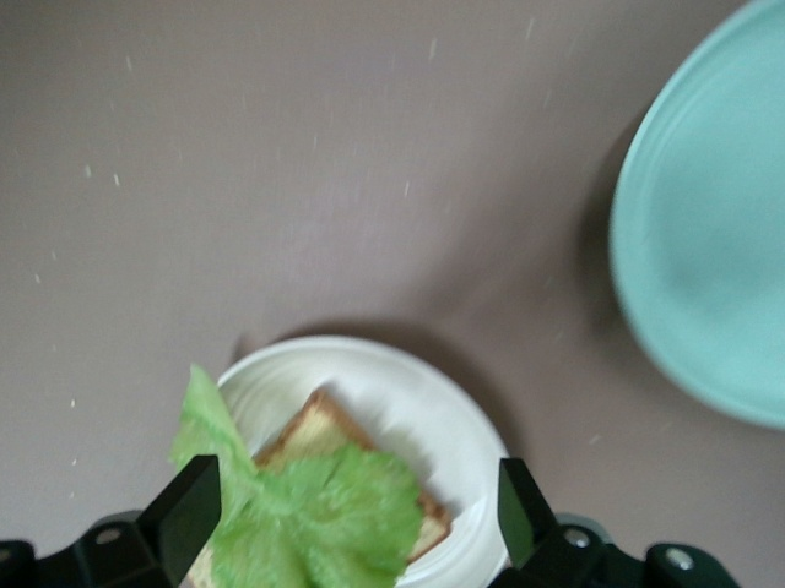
### is the gripper right of the lettuce leaf at (334, 521)
yes

### How far left or right should I steer the arm to line up with the bread slice, in metres? Leave out the unit. Use signs: + is right.
-0.030

### Horizontal and vertical move so the jaws point at the mint-green plate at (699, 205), in metres? Leave out the unit. Use signs: + is right and up.
[+0.156, +0.095]

### Which way, up or down in the wrist camera picture, should the jaws move so they point straight at the lettuce leaf at (334, 521)?
down

